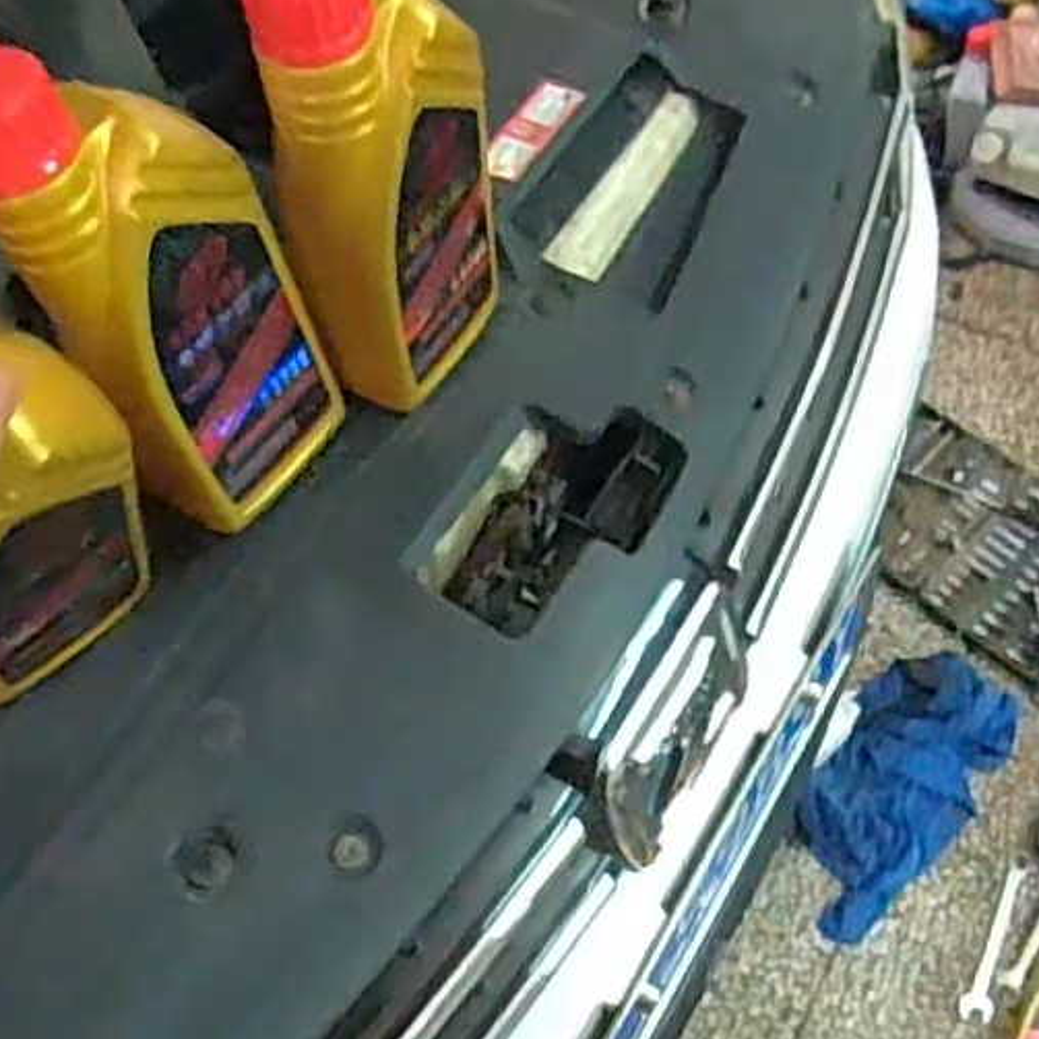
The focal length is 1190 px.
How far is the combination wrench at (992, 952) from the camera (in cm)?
140.1
